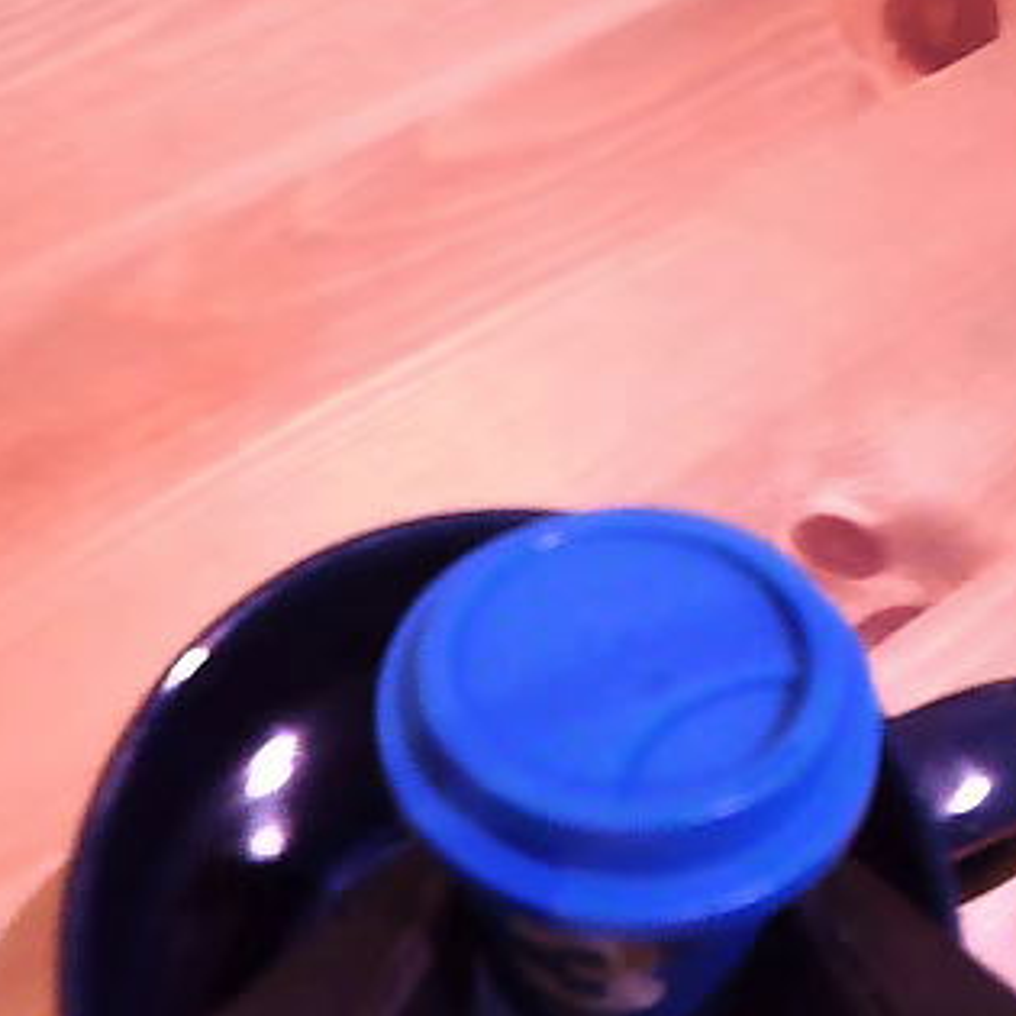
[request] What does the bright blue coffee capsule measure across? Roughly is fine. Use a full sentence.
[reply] Edge to edge, the bright blue coffee capsule spans 3cm.
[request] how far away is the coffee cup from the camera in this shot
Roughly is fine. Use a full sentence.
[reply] The coffee cup appears at a camera distance of 15cm.
